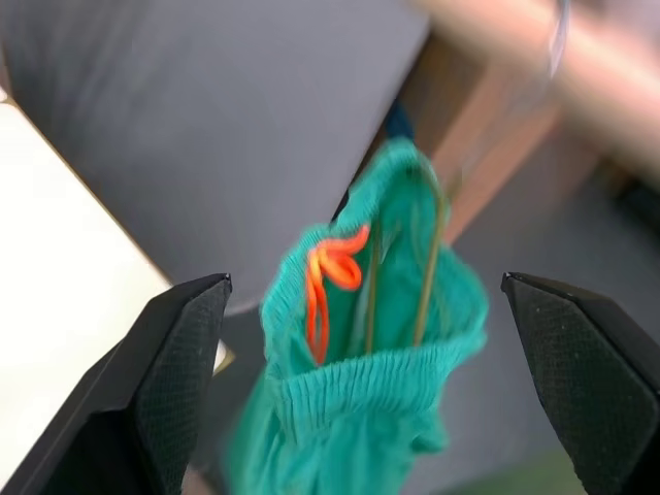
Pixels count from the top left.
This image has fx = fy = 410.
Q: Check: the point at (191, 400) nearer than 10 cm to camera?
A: Yes
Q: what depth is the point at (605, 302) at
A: 8.0 cm
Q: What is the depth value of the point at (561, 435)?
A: 8.2 cm
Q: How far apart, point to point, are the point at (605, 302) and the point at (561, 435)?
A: 2.8 cm
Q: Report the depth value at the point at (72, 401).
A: 6.3 cm
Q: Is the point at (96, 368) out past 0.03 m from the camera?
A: Yes
